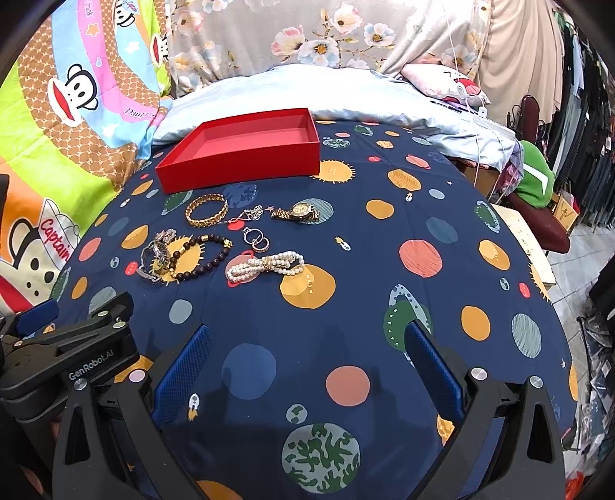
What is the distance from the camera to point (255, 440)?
12.1cm

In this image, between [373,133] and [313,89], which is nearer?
[373,133]

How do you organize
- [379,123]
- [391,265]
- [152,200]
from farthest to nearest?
[379,123] → [152,200] → [391,265]

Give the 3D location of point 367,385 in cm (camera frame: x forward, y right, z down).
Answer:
(14.6, 4.1, 8.8)

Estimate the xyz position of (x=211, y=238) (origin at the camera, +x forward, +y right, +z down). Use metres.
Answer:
(0.243, -0.105, -0.022)

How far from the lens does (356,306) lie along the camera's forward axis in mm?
188

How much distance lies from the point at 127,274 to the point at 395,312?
281 millimetres

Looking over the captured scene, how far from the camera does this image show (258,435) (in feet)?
0.407

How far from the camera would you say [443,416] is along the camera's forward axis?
64 millimetres

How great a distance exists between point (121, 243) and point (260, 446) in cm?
29.5

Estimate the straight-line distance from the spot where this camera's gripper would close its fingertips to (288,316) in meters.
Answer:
0.059

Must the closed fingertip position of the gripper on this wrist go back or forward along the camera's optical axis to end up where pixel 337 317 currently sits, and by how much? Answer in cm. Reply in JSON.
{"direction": "forward", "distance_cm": 5.3}

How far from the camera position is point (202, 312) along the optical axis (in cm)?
18.7

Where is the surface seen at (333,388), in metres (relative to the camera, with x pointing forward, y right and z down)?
(0.146, 0.017, 0.089)

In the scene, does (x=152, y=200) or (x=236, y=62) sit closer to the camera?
(x=152, y=200)

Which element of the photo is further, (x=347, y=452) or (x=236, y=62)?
(x=236, y=62)

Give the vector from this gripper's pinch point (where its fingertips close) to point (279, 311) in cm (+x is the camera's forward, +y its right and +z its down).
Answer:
(5.9, -2.4, 0.6)

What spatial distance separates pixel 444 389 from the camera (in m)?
0.068

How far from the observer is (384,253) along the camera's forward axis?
224 mm

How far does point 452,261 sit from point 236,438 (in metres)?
0.247

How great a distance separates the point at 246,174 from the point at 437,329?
293 millimetres

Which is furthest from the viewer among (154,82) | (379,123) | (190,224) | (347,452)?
(154,82)

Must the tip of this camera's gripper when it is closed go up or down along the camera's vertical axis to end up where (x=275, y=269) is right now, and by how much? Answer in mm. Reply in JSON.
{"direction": "up", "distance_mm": 28}

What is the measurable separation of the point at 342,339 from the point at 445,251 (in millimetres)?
149

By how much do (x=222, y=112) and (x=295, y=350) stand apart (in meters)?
0.603

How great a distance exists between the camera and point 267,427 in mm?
128

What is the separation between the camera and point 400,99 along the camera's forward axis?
0.652 m
